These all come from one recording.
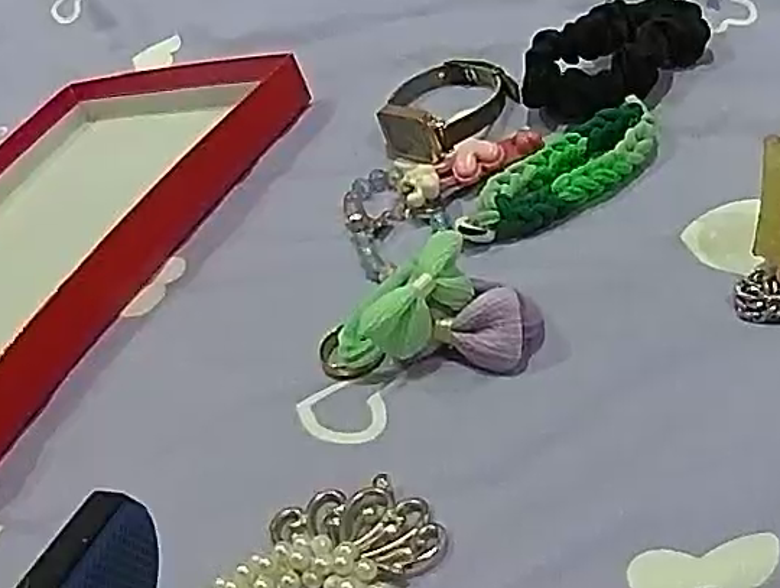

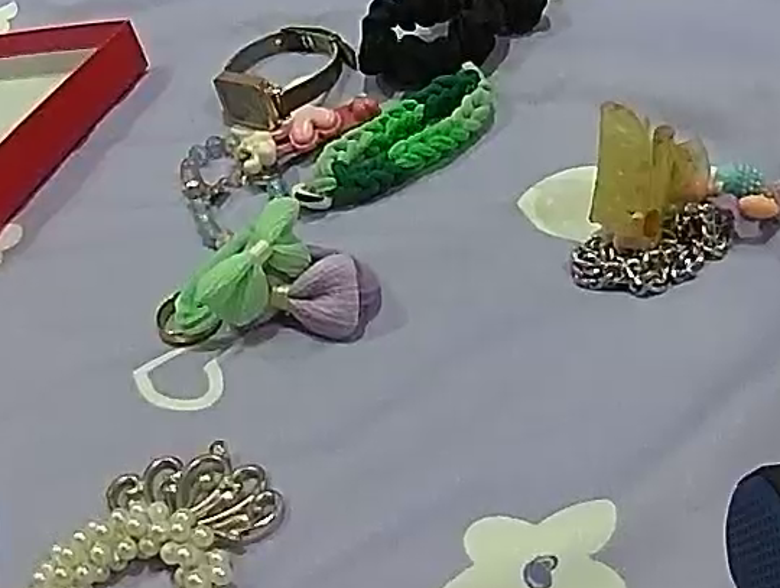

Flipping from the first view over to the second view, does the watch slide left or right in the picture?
left
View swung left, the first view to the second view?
no
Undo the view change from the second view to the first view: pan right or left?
right
